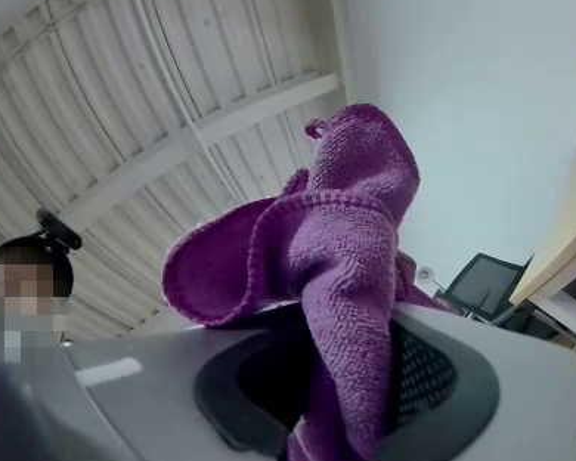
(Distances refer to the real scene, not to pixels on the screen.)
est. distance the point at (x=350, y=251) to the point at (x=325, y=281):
1.3 cm
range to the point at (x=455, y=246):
172.7 cm
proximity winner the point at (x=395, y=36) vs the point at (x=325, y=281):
the point at (x=325, y=281)
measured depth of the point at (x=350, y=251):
7.5 cm
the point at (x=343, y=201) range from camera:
8.0 cm
